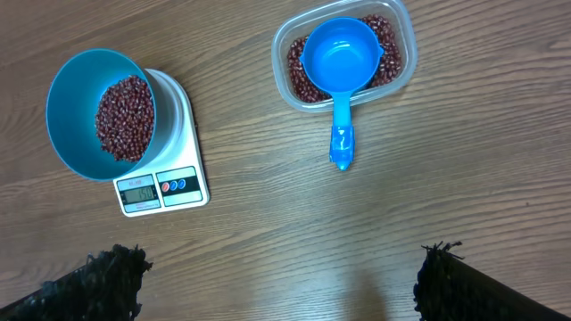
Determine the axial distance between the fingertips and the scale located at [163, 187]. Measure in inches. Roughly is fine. roughly 12 inches
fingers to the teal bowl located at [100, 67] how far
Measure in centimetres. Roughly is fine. roughly 42 centimetres
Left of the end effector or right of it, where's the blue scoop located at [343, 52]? right
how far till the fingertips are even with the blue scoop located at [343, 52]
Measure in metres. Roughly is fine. roughly 0.32 metres
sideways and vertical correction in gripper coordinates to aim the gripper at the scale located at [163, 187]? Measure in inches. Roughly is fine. left by 7 inches and down by 6 inches
